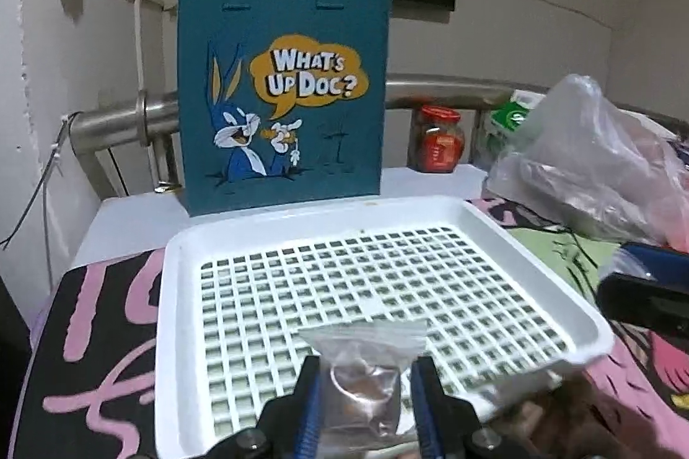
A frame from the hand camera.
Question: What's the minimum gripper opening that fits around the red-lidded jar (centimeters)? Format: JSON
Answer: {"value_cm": 8.8}

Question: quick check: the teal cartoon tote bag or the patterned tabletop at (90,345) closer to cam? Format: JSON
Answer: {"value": "patterned tabletop"}

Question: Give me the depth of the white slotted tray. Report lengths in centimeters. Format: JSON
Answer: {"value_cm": 23.4}

